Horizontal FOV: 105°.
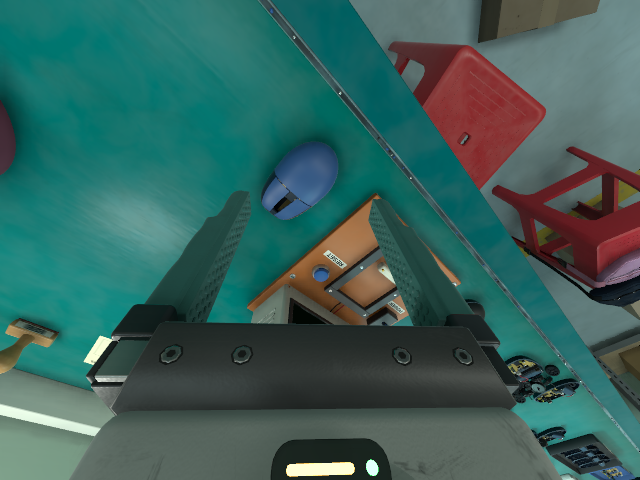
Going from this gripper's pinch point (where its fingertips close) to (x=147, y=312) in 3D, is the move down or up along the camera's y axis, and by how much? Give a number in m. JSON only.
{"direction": "down", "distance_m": 0.044}

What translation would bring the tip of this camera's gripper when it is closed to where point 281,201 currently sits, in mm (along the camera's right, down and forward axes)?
(-43, -26, 145)

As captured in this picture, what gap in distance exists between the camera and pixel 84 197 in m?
0.300

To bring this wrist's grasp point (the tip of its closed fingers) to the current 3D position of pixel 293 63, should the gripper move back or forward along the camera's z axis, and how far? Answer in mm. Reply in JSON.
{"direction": "forward", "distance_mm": 69}

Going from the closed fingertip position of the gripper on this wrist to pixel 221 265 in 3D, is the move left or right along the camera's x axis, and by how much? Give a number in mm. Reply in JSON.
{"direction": "left", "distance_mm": 38}

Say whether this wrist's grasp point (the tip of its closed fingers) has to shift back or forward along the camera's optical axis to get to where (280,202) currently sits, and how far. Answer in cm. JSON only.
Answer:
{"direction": "forward", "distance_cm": 14.5}

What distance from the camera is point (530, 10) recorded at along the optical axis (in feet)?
2.450

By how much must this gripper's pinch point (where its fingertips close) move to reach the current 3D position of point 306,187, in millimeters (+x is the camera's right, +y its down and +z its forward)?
(-9, -34, 100)

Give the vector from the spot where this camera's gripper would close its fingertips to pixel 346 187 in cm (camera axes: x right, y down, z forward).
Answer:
(3.9, -4.3, 14.0)

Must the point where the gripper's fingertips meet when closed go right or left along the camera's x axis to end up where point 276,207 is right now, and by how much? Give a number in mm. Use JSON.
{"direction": "left", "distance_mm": 50}

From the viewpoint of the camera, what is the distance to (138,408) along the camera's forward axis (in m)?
0.045

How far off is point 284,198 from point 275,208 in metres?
0.019

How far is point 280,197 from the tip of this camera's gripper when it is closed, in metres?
0.124

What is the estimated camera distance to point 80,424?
497 millimetres

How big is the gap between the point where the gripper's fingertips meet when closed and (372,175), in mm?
160

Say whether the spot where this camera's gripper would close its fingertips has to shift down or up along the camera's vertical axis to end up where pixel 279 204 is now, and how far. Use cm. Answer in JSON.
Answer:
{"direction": "up", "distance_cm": 2.3}

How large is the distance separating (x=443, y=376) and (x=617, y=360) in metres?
3.072

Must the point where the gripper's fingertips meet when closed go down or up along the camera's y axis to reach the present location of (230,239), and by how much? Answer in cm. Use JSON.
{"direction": "down", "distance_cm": 2.3}

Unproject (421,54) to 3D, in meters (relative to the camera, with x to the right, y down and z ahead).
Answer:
(0.265, -0.484, 0.638)
